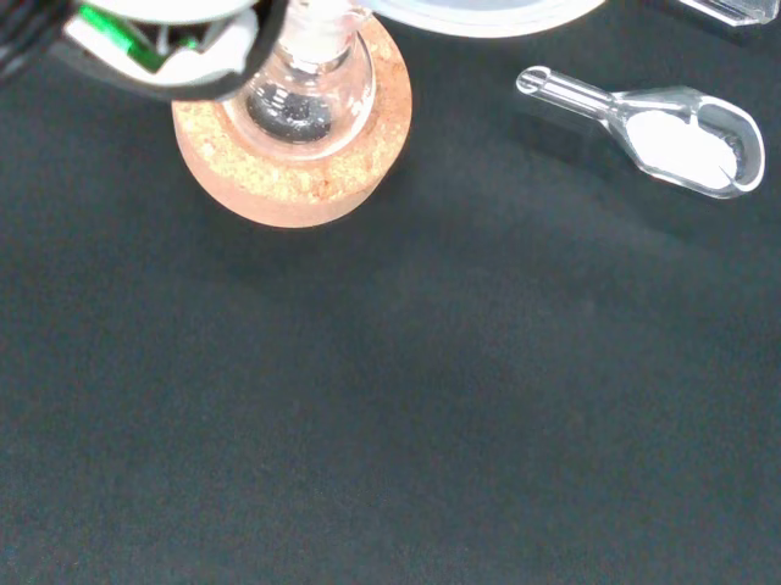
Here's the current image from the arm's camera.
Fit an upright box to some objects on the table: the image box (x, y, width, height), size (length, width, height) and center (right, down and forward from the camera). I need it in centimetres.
round cork stand: [172, 18, 239, 210]; [7.8, 5.1, 3.0]; [-2.7, -5.0, 25.5] cm
clear plastic scoop: [516, 66, 249, 133]; [10.5, 3.2, 2.0]; [10.1, -6.7, 29.8] cm

